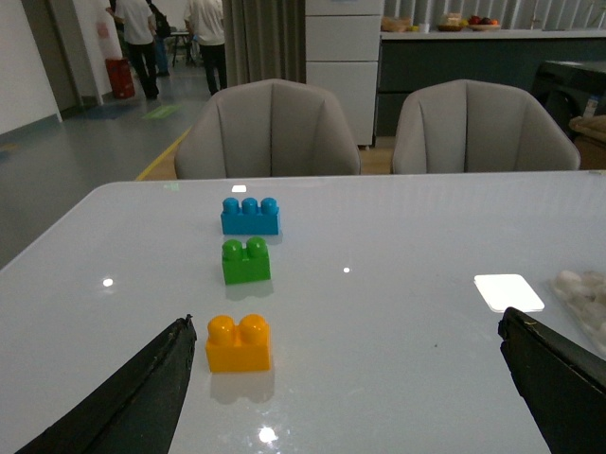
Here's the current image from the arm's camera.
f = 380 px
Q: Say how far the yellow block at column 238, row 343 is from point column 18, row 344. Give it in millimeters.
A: approximately 283 millimeters
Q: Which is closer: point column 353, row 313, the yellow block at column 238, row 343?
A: the yellow block at column 238, row 343
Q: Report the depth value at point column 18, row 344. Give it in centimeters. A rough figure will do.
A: approximately 45 centimeters
